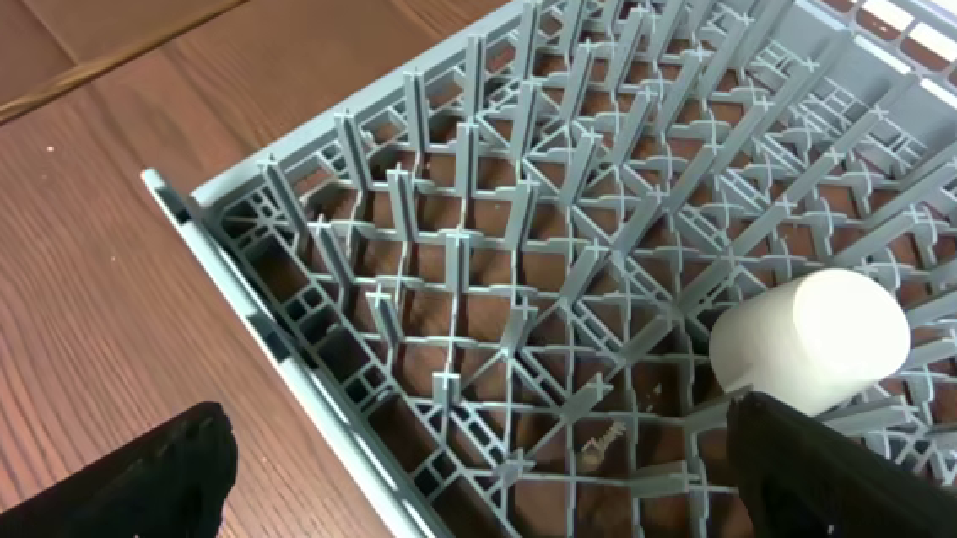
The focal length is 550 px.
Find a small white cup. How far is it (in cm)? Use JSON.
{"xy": [809, 336], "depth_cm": 26.7}
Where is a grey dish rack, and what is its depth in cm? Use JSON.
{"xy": [208, 243], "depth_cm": 28.2}
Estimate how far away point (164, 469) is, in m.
0.08
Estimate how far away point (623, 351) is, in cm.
35.3
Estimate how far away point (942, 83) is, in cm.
40.5
